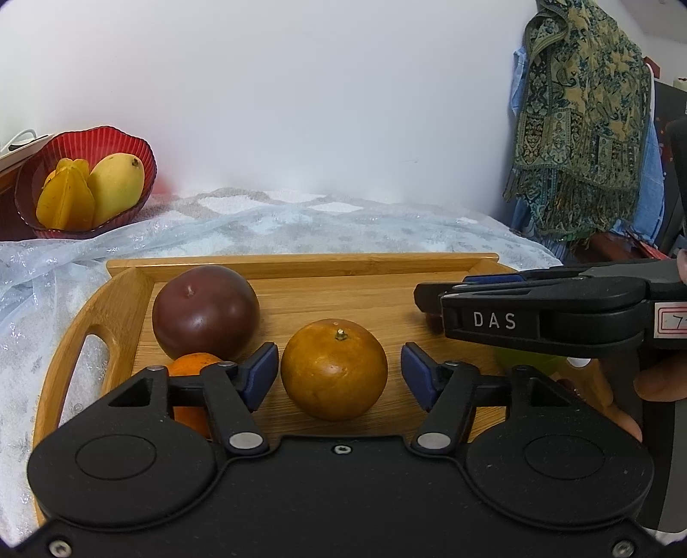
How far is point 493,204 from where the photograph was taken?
718 mm

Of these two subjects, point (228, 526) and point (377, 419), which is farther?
point (377, 419)

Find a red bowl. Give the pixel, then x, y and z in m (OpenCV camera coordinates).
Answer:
[86,137], at (-0.401, -0.208, 0.350)

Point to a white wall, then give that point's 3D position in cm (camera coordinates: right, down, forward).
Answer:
(301, 86), at (-6.9, -31.2, 47.7)

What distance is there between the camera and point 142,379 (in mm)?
82

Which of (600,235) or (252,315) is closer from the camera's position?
(252,315)

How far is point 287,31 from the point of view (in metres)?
0.415

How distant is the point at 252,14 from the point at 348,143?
11.70 inches

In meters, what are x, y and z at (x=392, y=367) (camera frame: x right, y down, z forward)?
(0.032, 0.062, 0.199)

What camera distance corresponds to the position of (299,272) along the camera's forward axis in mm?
268

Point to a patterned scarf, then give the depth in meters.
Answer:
(583, 129), 0.521 meters

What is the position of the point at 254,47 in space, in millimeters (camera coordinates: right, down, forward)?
(-143, -366, 417)

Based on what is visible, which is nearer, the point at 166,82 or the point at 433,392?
the point at 433,392

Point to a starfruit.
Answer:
(67, 198)

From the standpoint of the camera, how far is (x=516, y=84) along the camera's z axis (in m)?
0.536

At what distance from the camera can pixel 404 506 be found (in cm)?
4.3

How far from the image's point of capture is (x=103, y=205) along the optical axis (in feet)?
0.966

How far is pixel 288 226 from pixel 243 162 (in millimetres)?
218

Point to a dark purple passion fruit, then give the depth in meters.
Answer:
(205, 311), 0.159 meters

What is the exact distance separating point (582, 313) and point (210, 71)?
1.841 feet

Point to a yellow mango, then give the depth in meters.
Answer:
(116, 189), 0.299 meters

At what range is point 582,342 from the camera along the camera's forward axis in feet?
0.260

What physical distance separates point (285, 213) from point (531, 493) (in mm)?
423
